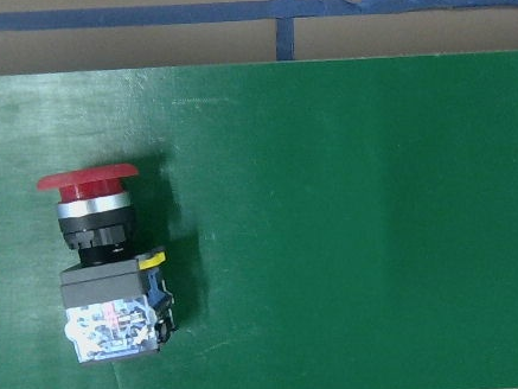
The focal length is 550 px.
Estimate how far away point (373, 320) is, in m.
0.249
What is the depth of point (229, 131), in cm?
23.9
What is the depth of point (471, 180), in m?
0.243
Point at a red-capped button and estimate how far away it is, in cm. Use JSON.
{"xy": [90, 183], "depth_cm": 22.5}
